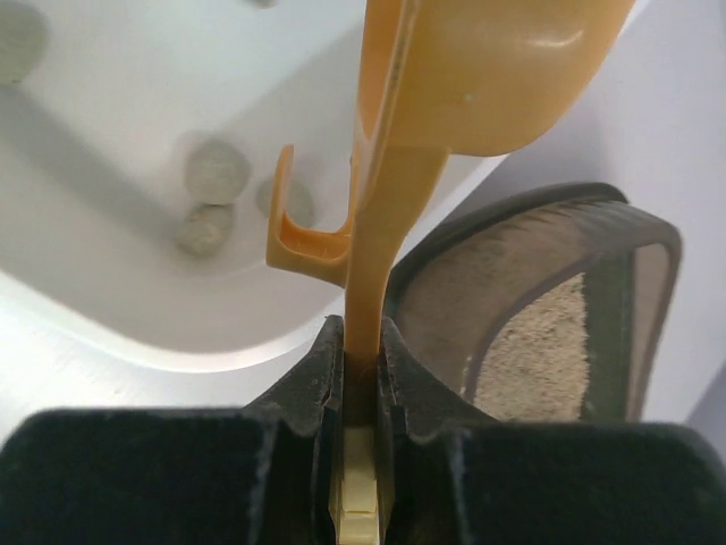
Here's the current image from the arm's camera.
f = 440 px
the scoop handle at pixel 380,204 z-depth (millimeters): 87
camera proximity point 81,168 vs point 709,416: point 81,168
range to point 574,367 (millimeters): 447
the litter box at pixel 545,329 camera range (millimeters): 414
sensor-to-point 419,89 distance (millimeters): 71
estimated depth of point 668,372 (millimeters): 599
